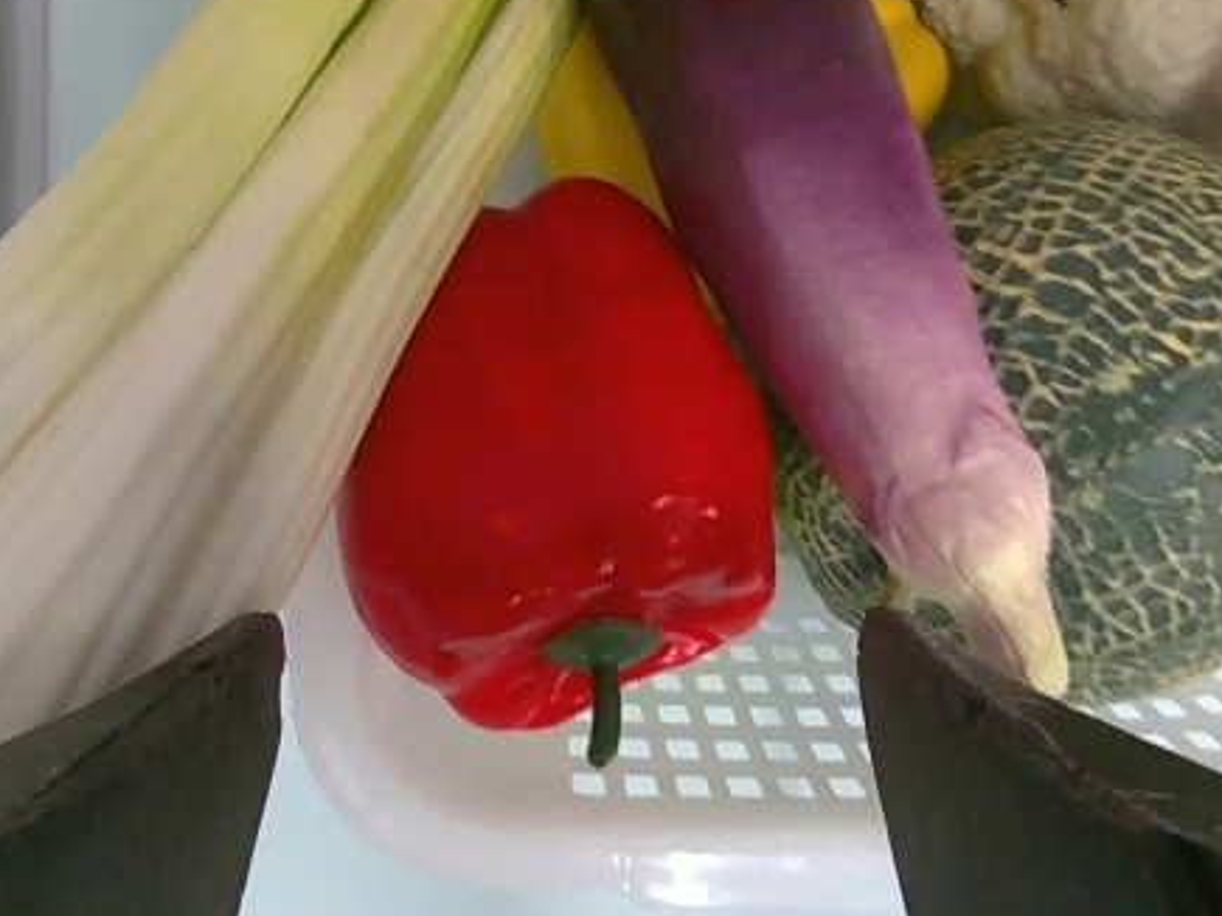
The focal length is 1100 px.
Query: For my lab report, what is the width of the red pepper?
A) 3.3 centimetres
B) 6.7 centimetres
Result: B
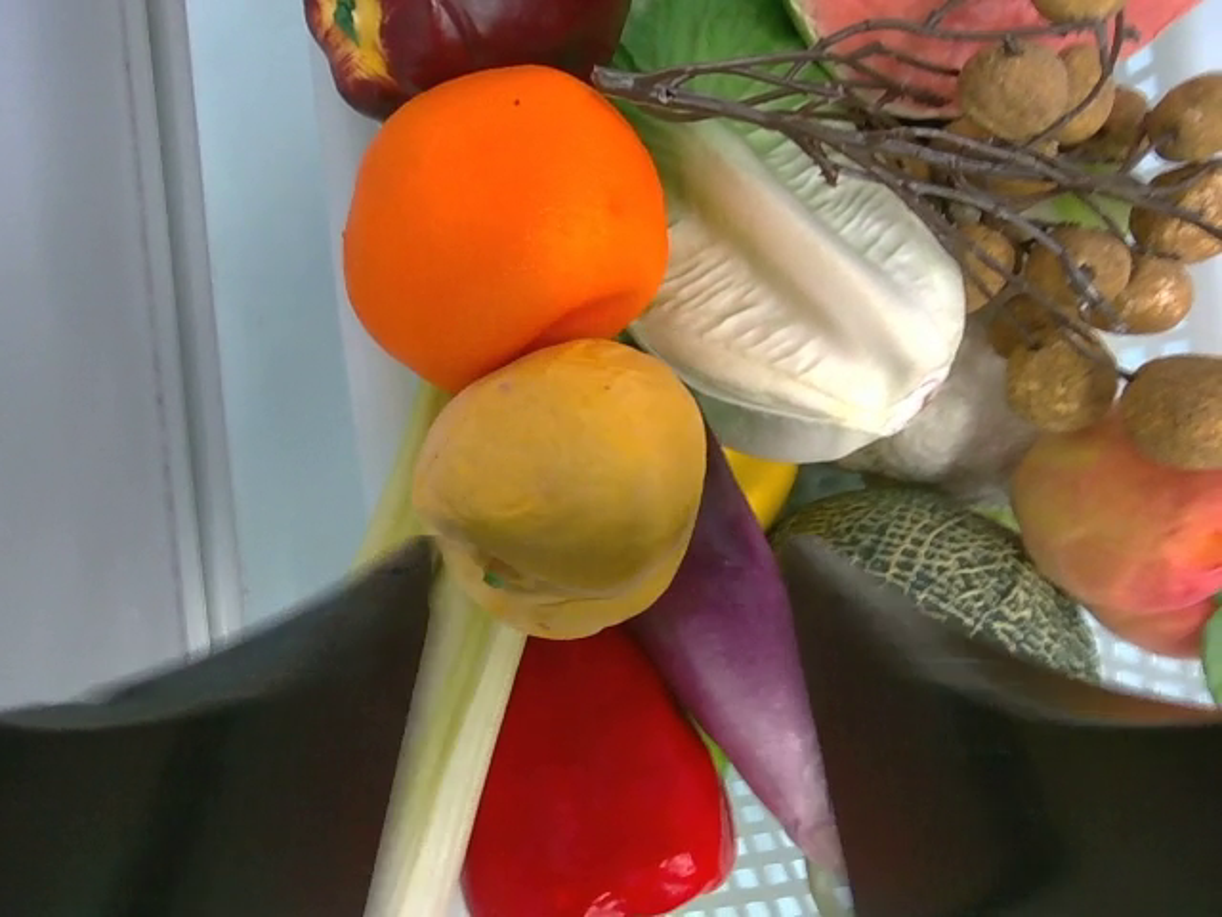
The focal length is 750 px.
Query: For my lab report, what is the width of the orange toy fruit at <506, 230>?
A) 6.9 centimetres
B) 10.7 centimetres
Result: A
